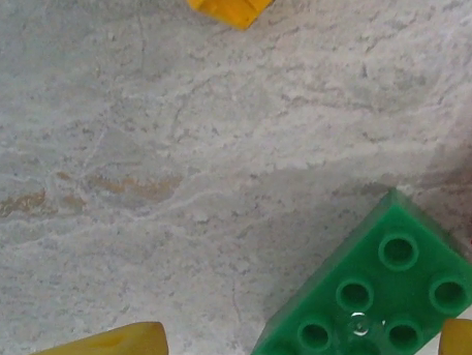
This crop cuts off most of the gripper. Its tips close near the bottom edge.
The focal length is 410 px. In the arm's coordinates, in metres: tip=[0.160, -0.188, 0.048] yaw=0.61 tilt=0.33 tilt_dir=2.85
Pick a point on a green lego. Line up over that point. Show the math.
Green lego: pixel (387, 289)
Going straight down, the gripper lands at: (313, 311)
Gap right in the picture ≈ 0.020 m
Gap up in the picture ≈ 0.007 m
Picture right, in the arm's axes = (cos(yaw), sin(yaw)) = (cos(0.61), sin(0.61)) = (0.820, 0.573)
Picture up, in the arm's axes = (-sin(yaw), cos(yaw)) = (-0.573, 0.820)
Move = gap right * picture right + gap up * picture up = 0.020 * (0.820, 0.573) + 0.007 * (-0.573, 0.820) = (0.012, 0.017) m
Goal = tip + move = (0.160, -0.188) + (0.012, 0.017) = (0.172, -0.171) m
Distance to move = sqrt(0.012^2 + 0.017^2) = 0.021 m
Lined up to begin with (within 0.02 m)? 0.021 >= 0.02, so no
